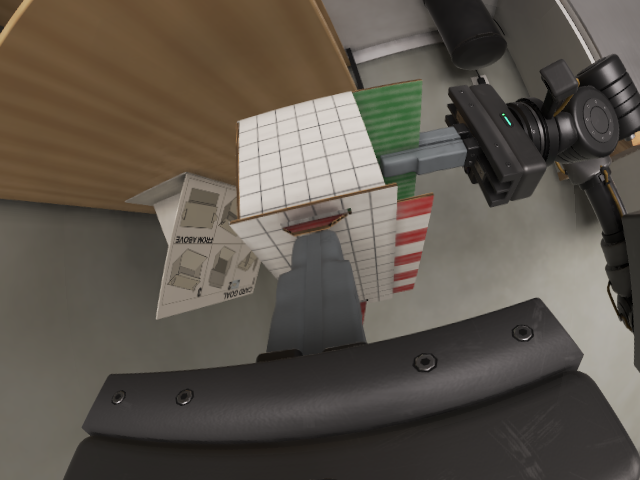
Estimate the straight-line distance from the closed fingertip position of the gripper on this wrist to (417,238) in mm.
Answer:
78

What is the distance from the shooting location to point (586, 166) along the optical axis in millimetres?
412

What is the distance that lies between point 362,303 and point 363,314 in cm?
1.1

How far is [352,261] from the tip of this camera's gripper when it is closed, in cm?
6.7

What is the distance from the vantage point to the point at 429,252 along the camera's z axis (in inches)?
55.13

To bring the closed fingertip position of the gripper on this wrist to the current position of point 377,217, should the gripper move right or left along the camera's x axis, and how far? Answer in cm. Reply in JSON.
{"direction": "right", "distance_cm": 3.1}

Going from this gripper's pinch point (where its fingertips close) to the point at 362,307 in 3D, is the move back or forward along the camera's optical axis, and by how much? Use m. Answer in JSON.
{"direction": "forward", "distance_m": 0.144}

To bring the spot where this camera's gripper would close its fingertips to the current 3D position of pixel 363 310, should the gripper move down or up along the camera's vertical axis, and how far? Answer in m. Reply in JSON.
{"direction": "down", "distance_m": 0.060}

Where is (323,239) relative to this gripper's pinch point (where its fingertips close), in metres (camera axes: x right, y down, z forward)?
(0.002, -0.006, -0.014)

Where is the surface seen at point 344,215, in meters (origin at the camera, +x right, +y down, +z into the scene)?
(0.012, -0.012, 0.157)

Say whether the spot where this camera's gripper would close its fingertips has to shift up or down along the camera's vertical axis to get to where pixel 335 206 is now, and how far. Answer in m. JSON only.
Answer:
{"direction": "up", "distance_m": 0.021}

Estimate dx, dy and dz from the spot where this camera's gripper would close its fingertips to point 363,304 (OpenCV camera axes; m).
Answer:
(0.041, 0.055, 0.146)

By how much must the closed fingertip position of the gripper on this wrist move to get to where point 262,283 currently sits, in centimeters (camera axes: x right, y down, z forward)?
(-24.0, 17.6, 118.7)

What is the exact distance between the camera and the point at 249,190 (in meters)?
0.178

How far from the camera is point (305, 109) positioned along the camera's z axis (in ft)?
0.656

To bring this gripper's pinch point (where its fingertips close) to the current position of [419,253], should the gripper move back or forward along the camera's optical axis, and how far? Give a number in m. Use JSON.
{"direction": "forward", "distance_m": 0.069}

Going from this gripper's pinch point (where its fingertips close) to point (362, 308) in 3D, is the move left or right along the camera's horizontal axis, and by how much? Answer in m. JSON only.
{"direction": "right", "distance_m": 0.040}

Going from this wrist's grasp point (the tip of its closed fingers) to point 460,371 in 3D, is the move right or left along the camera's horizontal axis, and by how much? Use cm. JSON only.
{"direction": "right", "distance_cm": 2.5}
